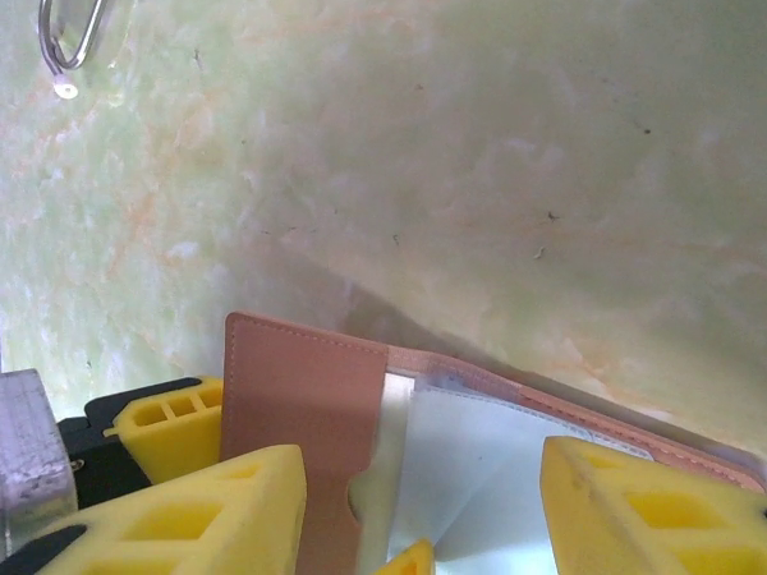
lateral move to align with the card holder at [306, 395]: left by 3.7 cm
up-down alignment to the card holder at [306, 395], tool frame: down by 3.4 cm
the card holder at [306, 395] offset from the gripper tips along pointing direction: 6.2 cm
